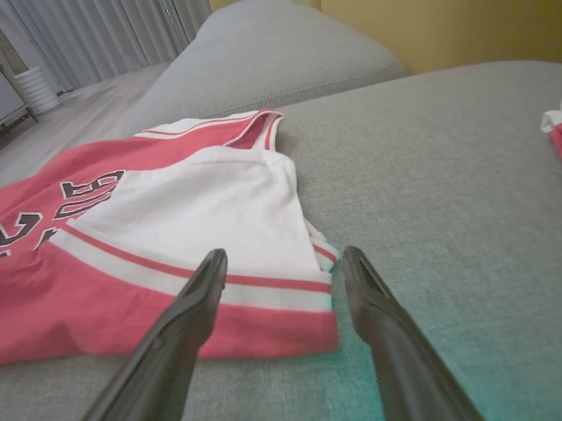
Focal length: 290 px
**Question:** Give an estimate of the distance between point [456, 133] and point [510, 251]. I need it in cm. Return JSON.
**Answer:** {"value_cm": 11.0}

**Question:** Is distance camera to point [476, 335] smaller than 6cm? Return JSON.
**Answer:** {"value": false}

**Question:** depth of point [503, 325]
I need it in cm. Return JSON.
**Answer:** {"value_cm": 10.4}

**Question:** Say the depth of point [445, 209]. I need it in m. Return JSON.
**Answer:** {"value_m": 0.151}

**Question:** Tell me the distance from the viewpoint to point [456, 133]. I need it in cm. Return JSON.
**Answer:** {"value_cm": 20.6}

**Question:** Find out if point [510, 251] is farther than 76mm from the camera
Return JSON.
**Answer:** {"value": true}

